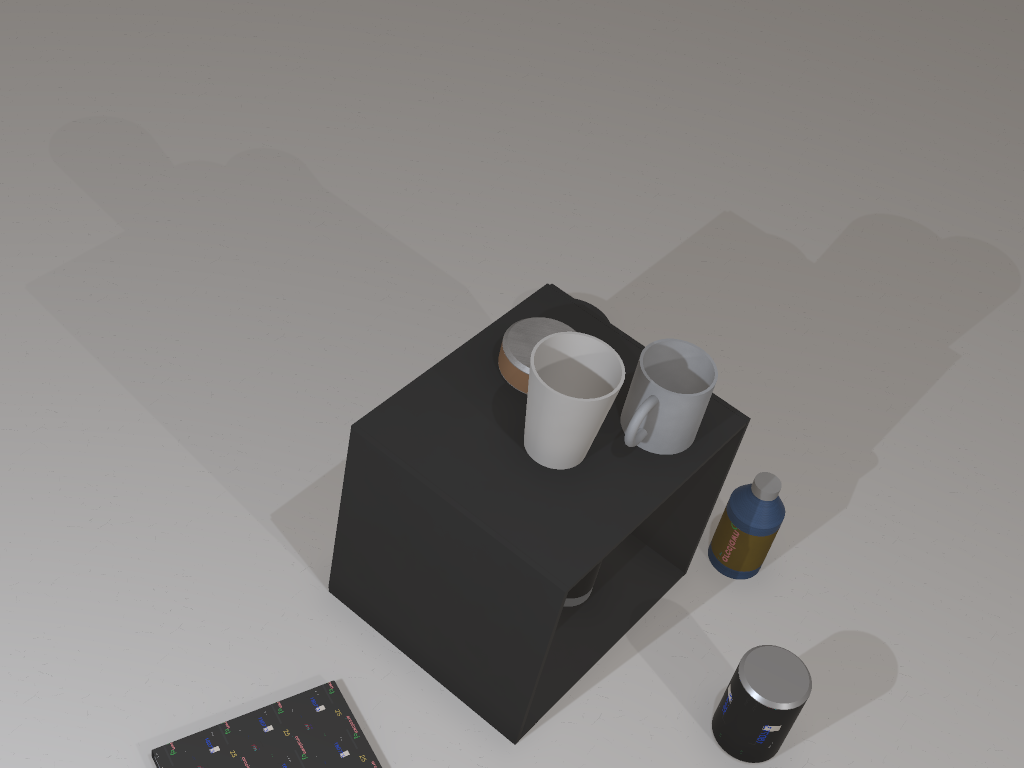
Has the cup at (561, 416) got more than 0.7 meters of space between it and the camera? Yes or no?
yes
Which is the more distant of the surface at (551, 181) and the surface at (365, 555)?
surface at (551, 181)
Compare the depth of the bottle at (747, 528) and the mug at (664, 410); which is closer to the camera?
mug
